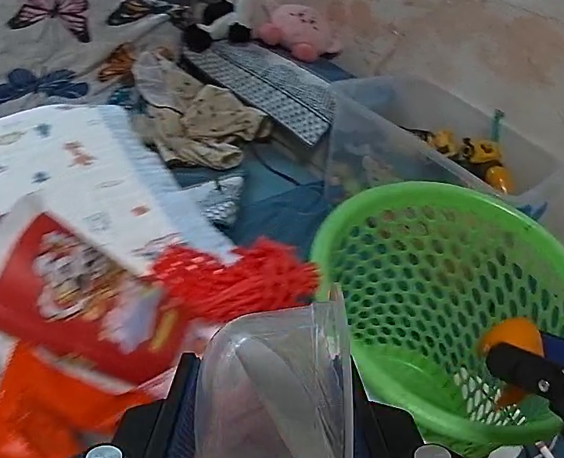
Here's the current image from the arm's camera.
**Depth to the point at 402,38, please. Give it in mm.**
About 1083mm

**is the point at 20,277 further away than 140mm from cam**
Yes

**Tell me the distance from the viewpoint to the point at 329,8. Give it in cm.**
About 121.1cm

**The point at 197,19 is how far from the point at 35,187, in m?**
About 1.058m

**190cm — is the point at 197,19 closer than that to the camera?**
Yes

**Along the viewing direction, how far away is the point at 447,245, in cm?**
About 48.7cm

